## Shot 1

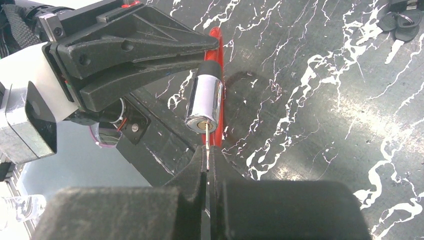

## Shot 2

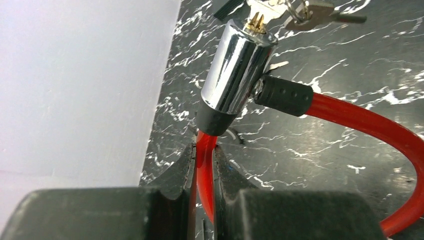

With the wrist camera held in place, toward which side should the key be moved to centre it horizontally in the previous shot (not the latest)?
left
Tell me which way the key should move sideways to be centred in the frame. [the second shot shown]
left
